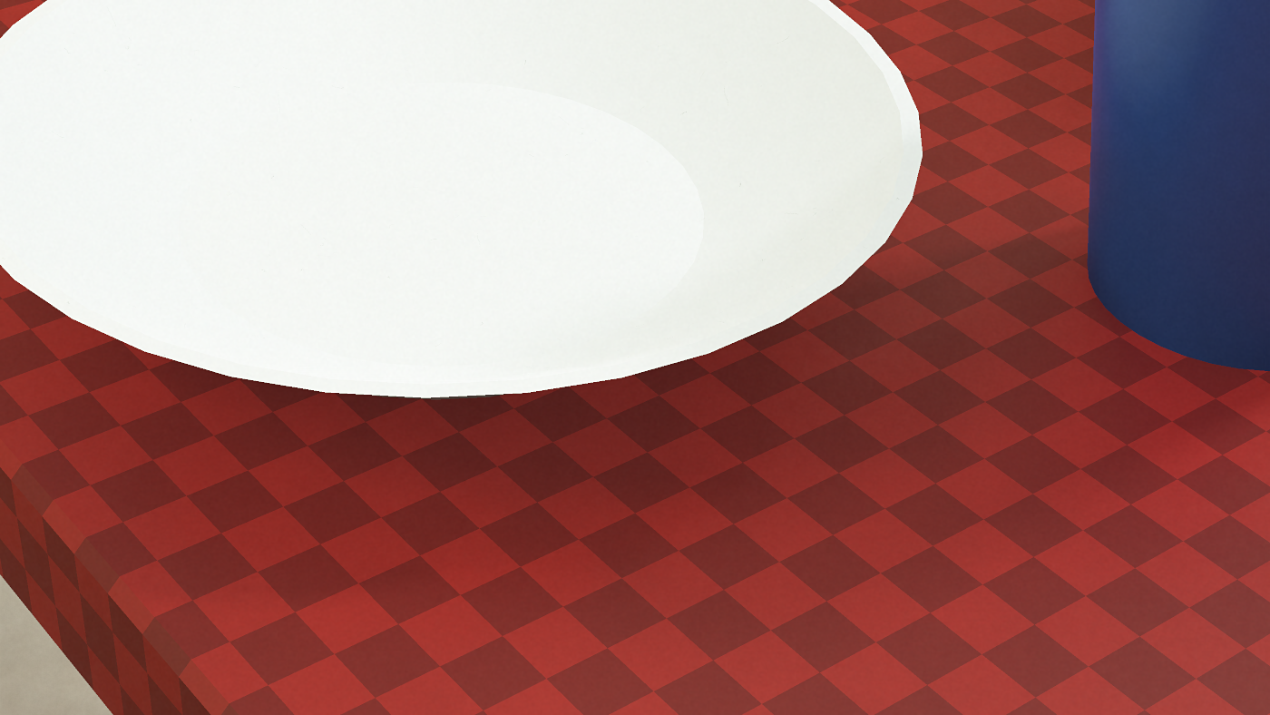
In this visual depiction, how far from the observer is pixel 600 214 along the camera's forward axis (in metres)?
0.38

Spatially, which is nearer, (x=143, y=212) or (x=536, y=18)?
(x=143, y=212)

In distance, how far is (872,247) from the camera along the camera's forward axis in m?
0.34

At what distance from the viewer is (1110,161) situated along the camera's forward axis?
35.6 centimetres

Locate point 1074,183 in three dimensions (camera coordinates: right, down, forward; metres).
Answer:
(0.076, -0.030, 0.403)

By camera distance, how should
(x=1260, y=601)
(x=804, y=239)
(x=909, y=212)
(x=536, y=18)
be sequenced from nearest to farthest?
(x=1260, y=601) → (x=804, y=239) → (x=909, y=212) → (x=536, y=18)

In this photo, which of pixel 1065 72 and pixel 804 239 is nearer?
pixel 804 239

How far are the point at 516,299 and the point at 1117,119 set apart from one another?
0.10 metres

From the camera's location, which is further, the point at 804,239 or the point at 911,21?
the point at 911,21

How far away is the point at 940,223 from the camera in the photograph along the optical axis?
0.39 meters

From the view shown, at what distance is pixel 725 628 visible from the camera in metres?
0.31

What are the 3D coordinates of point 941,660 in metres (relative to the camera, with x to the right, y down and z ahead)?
(0.040, 0.040, 0.305)

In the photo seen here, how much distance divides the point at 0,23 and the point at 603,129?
0.12m

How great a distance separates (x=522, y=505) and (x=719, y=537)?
0.03m

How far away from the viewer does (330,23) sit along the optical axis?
1.370 ft

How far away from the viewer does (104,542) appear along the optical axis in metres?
0.32

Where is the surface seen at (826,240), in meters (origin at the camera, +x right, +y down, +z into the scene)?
(0.029, -0.018, 0.351)

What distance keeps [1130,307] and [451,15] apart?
13.7cm

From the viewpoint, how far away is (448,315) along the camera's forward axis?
0.36 metres

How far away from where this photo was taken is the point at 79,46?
15.39 inches

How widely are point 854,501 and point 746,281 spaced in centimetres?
4.2

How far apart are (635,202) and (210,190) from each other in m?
0.07

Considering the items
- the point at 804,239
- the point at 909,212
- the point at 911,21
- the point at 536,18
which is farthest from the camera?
the point at 911,21
